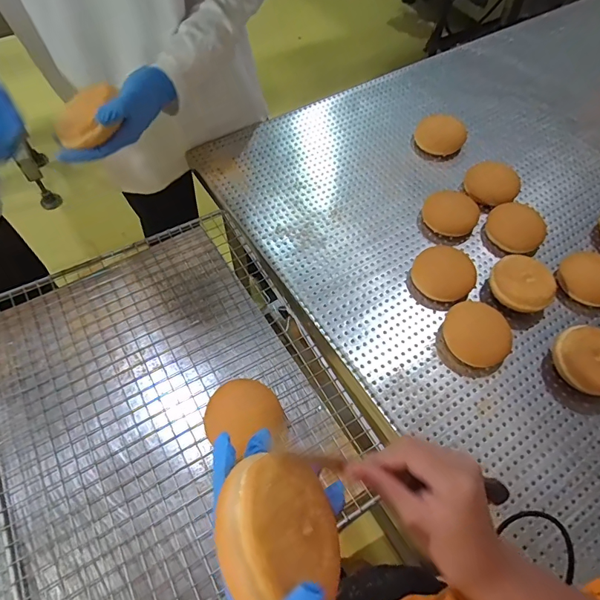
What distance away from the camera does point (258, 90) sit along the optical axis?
2.953ft

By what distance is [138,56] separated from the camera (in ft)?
2.15

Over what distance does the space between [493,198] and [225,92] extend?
556mm

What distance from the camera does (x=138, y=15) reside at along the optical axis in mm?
615

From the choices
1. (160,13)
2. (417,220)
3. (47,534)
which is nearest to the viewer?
(47,534)

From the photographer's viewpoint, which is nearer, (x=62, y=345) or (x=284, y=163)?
(x=62, y=345)

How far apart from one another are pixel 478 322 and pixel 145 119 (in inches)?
21.84

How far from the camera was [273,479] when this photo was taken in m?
0.26

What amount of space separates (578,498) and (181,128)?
2.779 feet

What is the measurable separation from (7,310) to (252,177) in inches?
18.77

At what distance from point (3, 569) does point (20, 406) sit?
0.634ft

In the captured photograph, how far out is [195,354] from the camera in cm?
62.2

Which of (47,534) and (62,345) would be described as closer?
(47,534)

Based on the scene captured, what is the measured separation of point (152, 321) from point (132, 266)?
0.12 metres

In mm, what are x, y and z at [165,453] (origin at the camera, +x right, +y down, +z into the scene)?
(-176, 200, 548)

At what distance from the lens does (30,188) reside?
69.35 inches

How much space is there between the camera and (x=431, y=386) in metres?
0.60

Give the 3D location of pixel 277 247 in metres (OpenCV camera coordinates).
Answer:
(-0.039, -0.091, 0.727)

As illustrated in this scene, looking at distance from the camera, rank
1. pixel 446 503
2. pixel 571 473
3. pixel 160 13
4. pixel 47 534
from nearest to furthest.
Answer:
1. pixel 446 503
2. pixel 47 534
3. pixel 571 473
4. pixel 160 13

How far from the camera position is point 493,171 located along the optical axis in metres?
0.80

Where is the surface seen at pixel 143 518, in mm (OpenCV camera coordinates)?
(-188, 262, 504)

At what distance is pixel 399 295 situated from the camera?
68.8 centimetres

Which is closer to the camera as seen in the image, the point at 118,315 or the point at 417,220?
the point at 118,315
